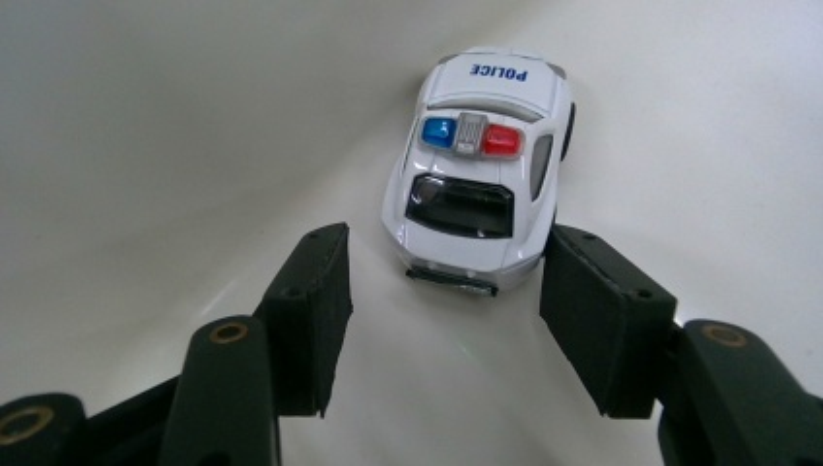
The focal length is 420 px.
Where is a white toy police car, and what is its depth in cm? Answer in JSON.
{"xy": [476, 164], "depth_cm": 9.1}
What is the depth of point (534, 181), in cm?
8.9
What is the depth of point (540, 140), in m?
0.090
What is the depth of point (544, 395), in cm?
11.2
